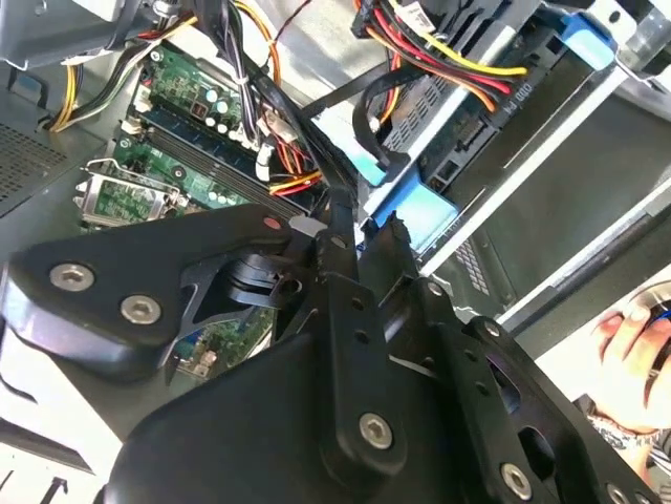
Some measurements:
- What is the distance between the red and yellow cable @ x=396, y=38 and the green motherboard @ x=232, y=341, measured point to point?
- 0.346 meters
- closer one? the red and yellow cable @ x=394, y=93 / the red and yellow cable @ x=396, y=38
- the red and yellow cable @ x=396, y=38
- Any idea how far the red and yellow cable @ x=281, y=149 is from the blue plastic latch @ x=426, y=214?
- 0.122 meters
